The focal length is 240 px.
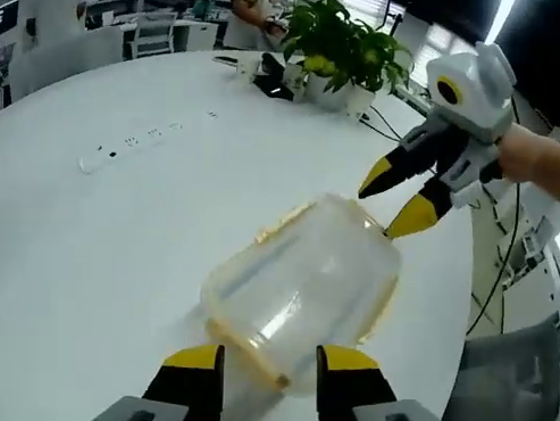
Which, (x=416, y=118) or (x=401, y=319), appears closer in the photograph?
(x=401, y=319)

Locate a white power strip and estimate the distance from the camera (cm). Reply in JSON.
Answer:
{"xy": [127, 147], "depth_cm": 30.6}

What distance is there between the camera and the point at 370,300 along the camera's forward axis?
257mm

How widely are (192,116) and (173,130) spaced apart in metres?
0.063

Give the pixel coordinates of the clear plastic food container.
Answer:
(303,289)

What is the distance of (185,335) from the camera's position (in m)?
0.174

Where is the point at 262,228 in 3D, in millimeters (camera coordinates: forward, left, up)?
(280, 20, -21)

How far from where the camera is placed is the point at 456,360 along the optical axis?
0.230 meters

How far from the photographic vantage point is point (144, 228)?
229mm

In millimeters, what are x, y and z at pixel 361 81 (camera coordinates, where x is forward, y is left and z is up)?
(562, -223, 356)

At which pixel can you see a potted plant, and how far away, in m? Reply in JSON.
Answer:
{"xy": [343, 56], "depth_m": 0.496}

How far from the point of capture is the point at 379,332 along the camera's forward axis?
232mm

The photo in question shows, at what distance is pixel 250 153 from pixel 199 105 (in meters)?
0.190

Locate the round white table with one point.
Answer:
(59,249)

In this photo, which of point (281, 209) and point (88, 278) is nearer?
point (88, 278)

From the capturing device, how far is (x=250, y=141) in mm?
399

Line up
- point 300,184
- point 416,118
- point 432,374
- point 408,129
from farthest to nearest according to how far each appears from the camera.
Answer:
point 416,118, point 408,129, point 300,184, point 432,374

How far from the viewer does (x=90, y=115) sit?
13.37 inches

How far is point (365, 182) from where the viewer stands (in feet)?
0.767

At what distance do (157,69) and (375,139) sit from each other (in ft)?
2.199

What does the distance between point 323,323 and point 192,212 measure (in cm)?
18.8
